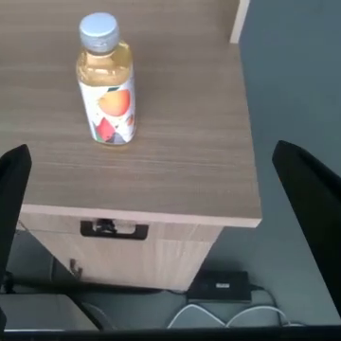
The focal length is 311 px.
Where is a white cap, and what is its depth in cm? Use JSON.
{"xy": [99, 32], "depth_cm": 30.7}
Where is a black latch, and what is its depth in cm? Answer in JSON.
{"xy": [99, 227], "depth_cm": 47.5}
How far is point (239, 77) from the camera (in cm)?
52.3
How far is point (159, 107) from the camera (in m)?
0.496
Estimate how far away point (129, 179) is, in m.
0.433
